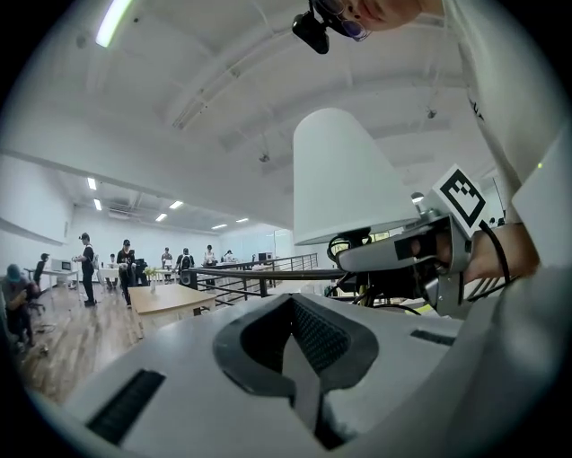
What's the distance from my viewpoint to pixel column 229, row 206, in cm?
296.4 centimeters.
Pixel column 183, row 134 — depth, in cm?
185.6 centimeters.
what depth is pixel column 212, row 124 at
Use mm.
2058 millimeters.
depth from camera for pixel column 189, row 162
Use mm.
2057 millimeters.
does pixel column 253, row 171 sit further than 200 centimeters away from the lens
Yes.
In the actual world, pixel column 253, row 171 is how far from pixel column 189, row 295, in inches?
134.4 inches.
